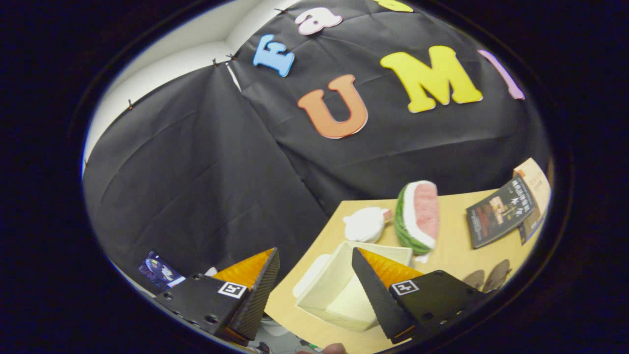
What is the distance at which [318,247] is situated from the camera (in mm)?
635

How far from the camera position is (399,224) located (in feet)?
1.408

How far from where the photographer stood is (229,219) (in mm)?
793

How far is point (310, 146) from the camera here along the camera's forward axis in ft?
2.842

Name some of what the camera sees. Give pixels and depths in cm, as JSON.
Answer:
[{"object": "box", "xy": [344, 285], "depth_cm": 38.2}]

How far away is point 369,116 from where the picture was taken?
2.043 feet

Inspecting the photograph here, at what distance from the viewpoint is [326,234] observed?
70.3 cm

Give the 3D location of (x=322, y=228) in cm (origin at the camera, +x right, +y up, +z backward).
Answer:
(2.2, -40.3, -108.6)

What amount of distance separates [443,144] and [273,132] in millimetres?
929

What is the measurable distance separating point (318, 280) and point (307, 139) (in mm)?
766

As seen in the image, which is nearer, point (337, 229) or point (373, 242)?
point (373, 242)

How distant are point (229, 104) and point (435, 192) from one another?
3.952 feet

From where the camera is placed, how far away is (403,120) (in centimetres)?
54.9

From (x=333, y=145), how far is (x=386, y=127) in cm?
29.5

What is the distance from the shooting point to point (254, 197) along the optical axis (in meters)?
0.883

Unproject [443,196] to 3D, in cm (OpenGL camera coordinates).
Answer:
(51.5, -7.9, -50.0)

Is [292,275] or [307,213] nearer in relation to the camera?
[292,275]

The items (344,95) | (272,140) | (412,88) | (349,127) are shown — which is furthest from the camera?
(272,140)
